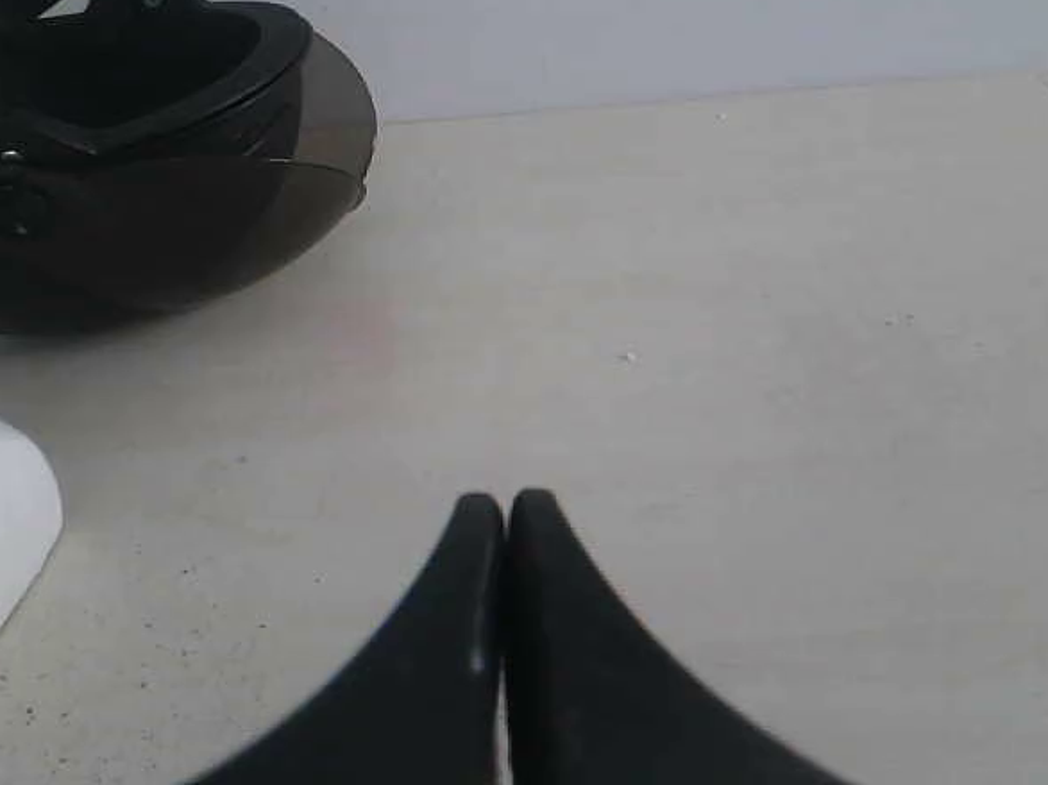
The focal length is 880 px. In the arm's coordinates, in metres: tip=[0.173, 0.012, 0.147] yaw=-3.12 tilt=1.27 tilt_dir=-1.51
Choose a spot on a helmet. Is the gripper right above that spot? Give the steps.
Helmet: at (120, 160)
Going straight down, the gripper lands: below the picture
Offset right in the picture: about -0.157 m
Offset up in the picture: about 0.240 m
Picture right, in the arm's axes = (cos(yaw), sin(yaw)) = (cos(-3.12), sin(-3.12)) = (-1.000, -0.022)
Picture up, in the arm's axes = (-sin(yaw), cos(yaw)) = (0.022, -1.000)
Move = offset right * picture right + offset up * picture up = -0.157 * (-1.000, -0.022) + 0.240 * (0.022, -1.000) = (0.162, -0.237) m
Target = tip + move = (0.173, 0.012) + (0.162, -0.237) = (0.335, -0.225) m
Distance to move = sqrt(0.162^2 + (-0.237)^2) = 0.287 m
Lined up (within 0.02 m)? 0.287 >= 0.02, so no
